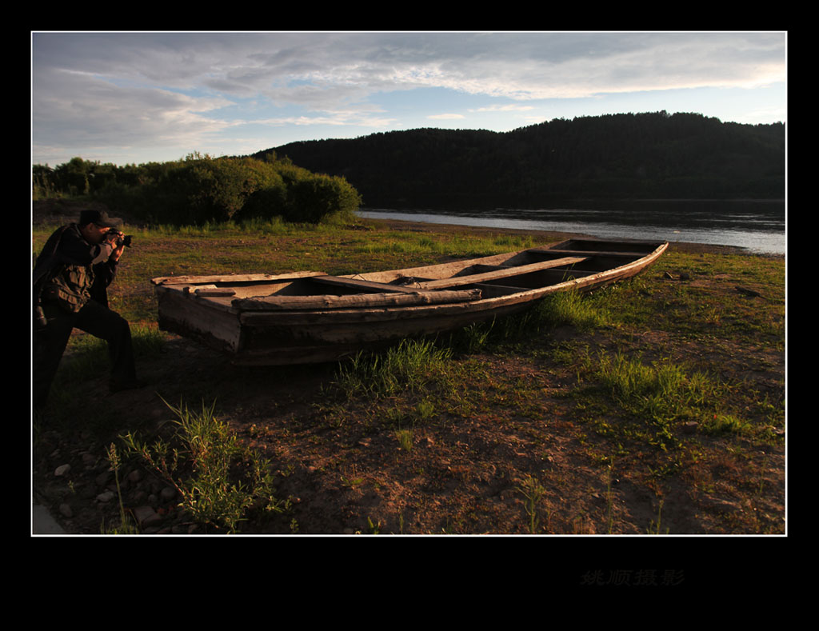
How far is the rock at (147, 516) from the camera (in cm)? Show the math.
Endpoints: (134, 516), (161, 516)
Actual size ≈ 16.1 cm
Size in the image = 161 - 134 = 27 px
Focal length ≈ 520 px
Distance from the camera = focal length * actual size / size in the image = 520 * 16.1 / 27 = 310.1 cm
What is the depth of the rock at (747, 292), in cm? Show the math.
Endpoints: (735, 289), (761, 296)
Actual size ≈ 37.8 cm
Size in the image = sqrt((761 - 735)^2 + (296 - 289)^2) = 27 px
Distance from the camera = focal length * actual size / size in the image = 520 * 37.8 / 27 = 728.0 cm
